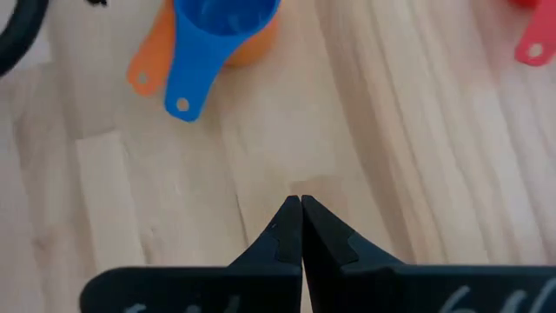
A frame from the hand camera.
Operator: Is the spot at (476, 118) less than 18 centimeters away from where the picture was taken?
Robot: no
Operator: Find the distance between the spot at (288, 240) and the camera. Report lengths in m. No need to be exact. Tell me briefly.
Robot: The camera is separated from the spot at (288, 240) by 0.07 meters.
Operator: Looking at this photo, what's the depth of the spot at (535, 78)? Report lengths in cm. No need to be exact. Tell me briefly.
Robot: The spot at (535, 78) lies at roughly 27 centimeters from the camera.
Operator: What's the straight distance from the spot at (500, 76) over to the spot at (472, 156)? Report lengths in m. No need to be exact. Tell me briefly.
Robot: The 3D distance between the spot at (500, 76) and the spot at (472, 156) comes to 0.08 meters.
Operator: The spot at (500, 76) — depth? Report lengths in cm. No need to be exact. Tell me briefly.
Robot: The depth of the spot at (500, 76) is 27 centimeters.
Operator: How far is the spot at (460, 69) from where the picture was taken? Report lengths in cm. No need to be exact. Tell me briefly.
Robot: From where the picture was taken, the spot at (460, 69) is about 27 centimeters away.
